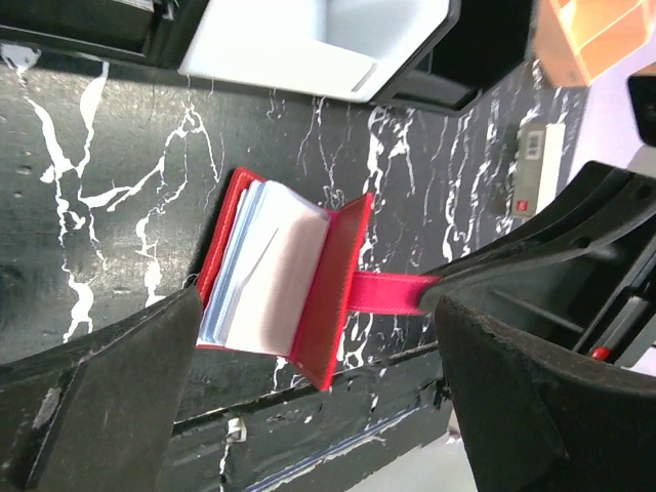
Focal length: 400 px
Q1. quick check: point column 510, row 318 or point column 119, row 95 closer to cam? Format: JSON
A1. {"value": "point column 119, row 95"}

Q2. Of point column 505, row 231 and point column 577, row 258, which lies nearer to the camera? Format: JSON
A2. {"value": "point column 577, row 258"}

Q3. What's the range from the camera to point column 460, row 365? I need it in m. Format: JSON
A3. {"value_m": 0.119}

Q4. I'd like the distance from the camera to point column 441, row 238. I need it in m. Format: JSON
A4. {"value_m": 0.407}

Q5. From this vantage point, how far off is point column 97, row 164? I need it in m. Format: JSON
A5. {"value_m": 0.177}

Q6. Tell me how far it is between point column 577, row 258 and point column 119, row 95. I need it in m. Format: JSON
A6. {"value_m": 0.226}

